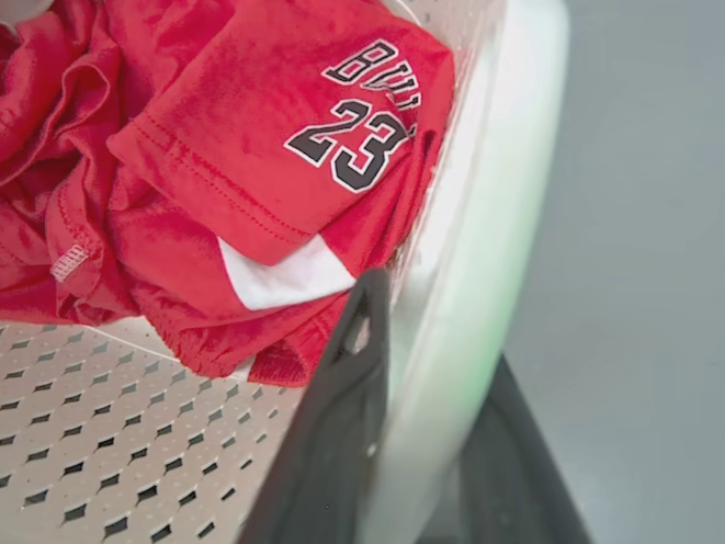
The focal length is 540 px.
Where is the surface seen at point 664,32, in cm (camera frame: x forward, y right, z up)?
(31.0, 18.3, 14.6)

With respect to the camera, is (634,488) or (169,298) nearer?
(169,298)

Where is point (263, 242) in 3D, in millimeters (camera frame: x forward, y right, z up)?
(204, -36, 11)

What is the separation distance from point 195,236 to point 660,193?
0.869 ft

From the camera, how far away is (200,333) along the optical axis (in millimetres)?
218

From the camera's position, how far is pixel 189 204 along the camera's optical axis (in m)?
0.21

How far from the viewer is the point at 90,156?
209mm

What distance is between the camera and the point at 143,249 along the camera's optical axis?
0.21 meters

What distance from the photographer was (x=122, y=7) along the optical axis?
0.22 meters

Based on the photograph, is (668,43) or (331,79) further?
(668,43)

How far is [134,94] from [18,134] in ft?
0.14

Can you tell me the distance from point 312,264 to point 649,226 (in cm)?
22.3

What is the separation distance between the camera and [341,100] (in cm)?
20.2

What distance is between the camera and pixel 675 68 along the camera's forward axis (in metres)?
0.31

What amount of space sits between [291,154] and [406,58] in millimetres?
56

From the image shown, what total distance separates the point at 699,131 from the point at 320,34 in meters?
0.24

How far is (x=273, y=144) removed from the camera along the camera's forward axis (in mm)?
203

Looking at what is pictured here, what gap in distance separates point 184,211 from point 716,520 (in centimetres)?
35.8

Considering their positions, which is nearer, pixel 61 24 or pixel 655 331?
pixel 61 24

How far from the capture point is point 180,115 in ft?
0.67

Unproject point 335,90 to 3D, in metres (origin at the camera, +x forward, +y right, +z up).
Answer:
(0.203, -0.010, 0.068)
